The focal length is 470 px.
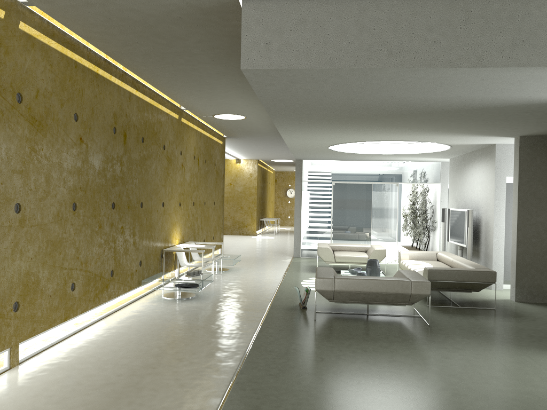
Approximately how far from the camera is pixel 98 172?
19.2ft

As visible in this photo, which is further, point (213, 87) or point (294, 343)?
point (213, 87)

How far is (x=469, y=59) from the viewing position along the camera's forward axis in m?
3.90

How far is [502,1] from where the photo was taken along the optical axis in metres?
3.87

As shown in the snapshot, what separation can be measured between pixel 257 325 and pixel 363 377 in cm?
194

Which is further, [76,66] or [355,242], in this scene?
[355,242]

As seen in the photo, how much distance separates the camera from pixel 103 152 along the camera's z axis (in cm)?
597

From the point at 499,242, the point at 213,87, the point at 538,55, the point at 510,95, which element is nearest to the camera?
the point at 538,55

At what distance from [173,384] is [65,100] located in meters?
3.17

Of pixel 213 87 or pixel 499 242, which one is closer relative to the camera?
pixel 213 87

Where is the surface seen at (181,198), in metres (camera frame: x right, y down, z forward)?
(-1.82, -0.13, 9.39)

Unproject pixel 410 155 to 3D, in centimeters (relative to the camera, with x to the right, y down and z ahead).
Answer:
(326, -118, 1128)

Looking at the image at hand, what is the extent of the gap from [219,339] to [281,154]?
13.0 metres

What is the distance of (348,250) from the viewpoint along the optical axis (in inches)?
431

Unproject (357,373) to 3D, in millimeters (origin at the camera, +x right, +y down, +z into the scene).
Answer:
(770, 1548, 4336)

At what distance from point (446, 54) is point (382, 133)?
3.87 m

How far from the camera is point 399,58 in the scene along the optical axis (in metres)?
3.95

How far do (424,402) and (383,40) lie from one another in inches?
117

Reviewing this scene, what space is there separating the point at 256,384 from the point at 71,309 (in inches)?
97.1

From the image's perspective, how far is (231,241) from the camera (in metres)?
17.7

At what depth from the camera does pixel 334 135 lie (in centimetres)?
808

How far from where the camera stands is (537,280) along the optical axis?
302 inches

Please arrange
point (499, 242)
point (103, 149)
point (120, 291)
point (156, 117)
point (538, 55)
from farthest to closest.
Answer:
point (499, 242), point (156, 117), point (120, 291), point (103, 149), point (538, 55)
